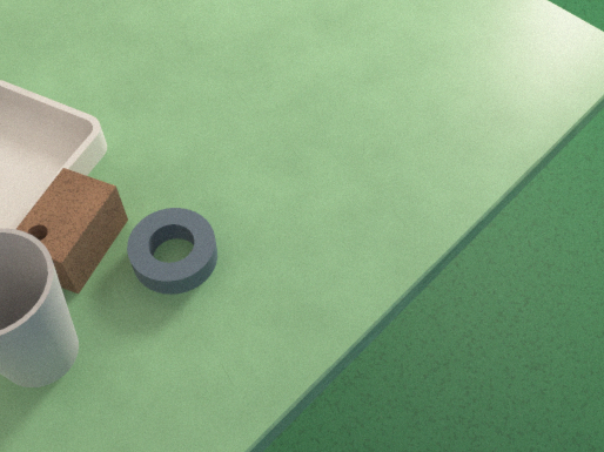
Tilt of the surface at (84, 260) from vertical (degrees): 0
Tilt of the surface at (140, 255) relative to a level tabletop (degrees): 0
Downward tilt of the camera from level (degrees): 56
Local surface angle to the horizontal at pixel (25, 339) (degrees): 84
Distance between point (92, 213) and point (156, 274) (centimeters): 6.0
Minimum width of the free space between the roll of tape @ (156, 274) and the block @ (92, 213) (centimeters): 1.7
